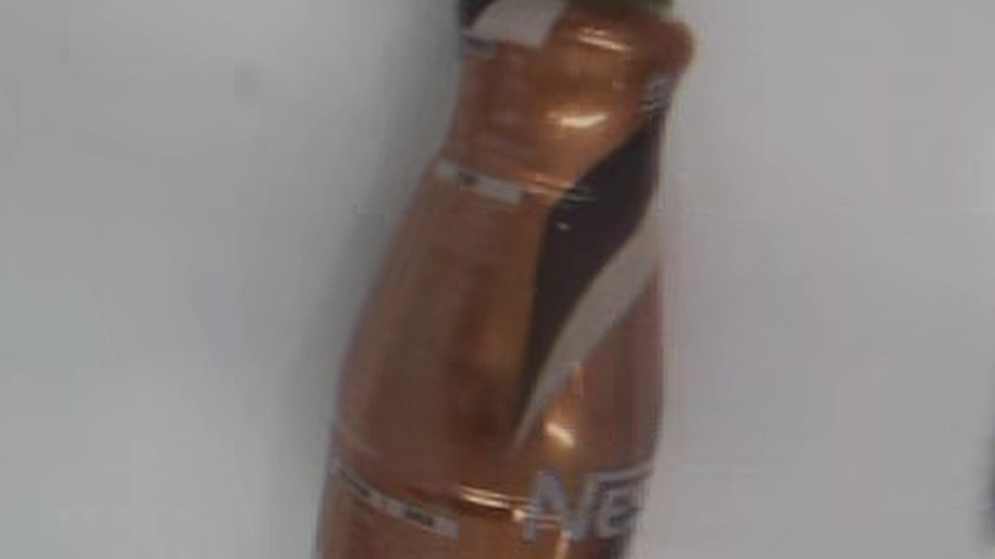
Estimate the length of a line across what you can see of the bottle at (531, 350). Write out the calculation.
Physical span ~ 5.1 cm
Edge pixels: (357, 323), (659, 370)
Span in the image = sqrt((659 - 357)**2 + (370 - 323)**2) = 306 px
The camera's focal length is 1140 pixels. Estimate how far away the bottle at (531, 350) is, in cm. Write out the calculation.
Depth = focal length * physical span / span in the image = 1140 * 5.1 / 306 = 19.0 cm
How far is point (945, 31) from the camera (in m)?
0.21
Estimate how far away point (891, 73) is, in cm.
21.2
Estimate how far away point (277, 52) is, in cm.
20.6
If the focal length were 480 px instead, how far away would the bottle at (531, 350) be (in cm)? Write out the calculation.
Depth = focal length * physical span / span in the image = 480 * 5.1 / 306 = 8.0 cm
